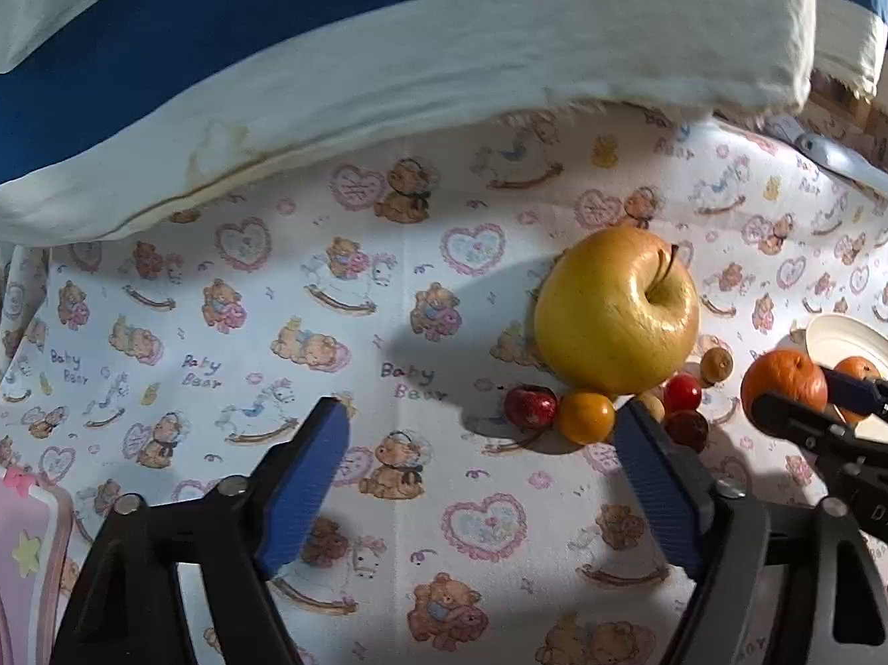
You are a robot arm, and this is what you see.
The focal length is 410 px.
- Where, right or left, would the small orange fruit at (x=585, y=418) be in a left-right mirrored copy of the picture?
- Left
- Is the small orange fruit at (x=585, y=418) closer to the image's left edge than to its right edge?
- No
